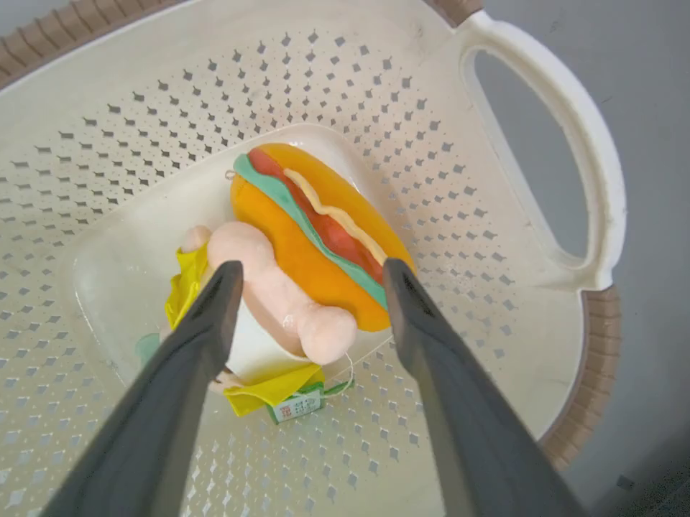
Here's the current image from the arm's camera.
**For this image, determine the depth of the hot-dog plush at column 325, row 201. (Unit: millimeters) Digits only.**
190

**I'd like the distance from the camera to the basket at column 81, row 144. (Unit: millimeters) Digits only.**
171

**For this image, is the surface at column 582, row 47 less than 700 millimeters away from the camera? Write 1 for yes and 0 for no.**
1

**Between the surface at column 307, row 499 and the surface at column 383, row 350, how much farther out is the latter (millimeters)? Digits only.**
81

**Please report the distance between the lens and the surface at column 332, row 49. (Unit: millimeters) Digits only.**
175

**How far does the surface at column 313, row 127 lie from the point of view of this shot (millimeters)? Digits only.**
258

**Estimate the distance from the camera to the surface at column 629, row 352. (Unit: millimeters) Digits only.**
330

